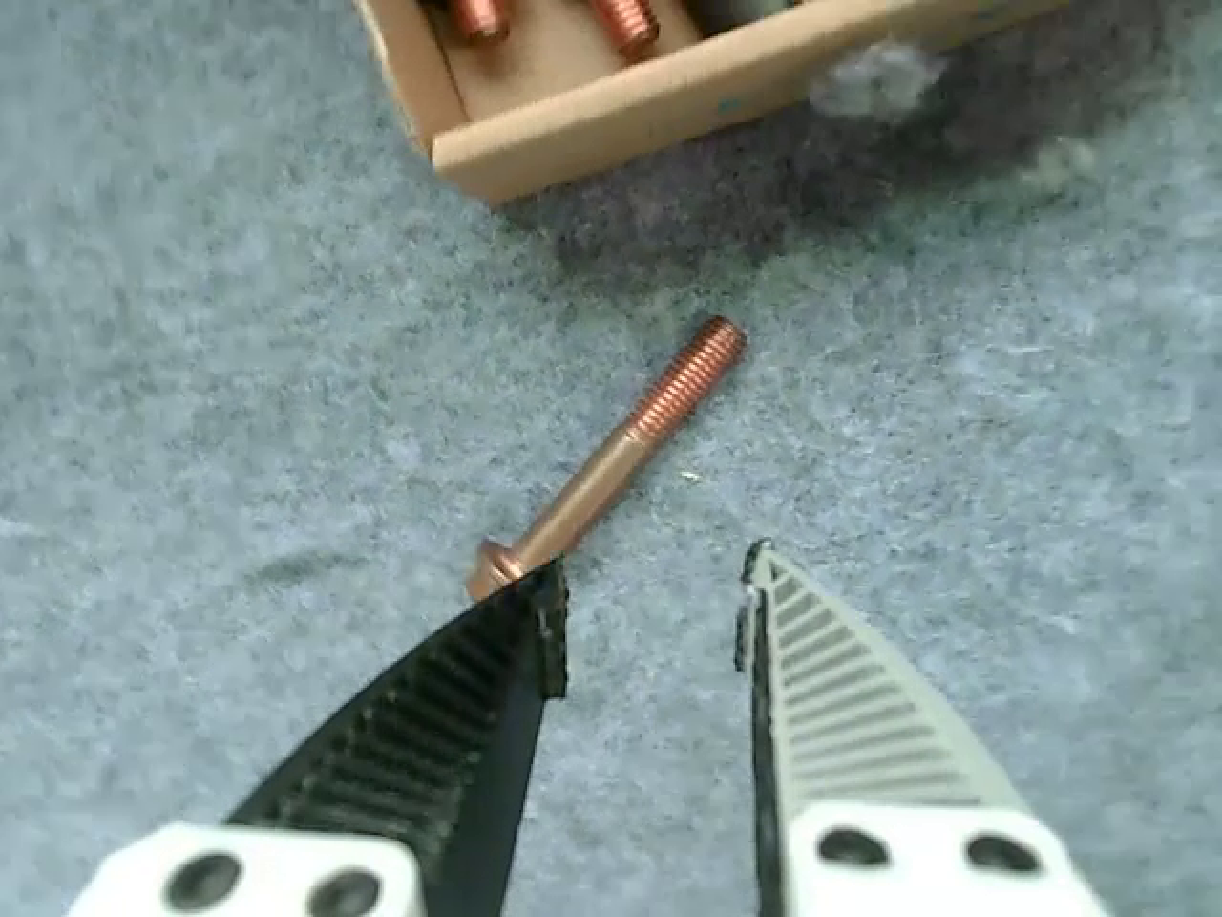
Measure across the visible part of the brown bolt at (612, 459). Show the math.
True size ≈ 7.8 cm
Edges: (474, 596), (743, 332)
Size in pixels = √((743 - 474)² + (596 - 332)²) = 377 px
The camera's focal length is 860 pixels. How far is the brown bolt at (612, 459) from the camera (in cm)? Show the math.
Distance from the camera = focal length × true size / size in pixels = 860 × 7.8 / 377 = 17.8 cm
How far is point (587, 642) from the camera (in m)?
0.186
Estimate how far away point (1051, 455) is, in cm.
17.6
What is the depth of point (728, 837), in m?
0.193
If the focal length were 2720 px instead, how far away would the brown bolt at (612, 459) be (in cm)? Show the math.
Distance from the camera = focal length × true size / size in pixels = 2720 × 7.8 / 377 = 56.3 cm
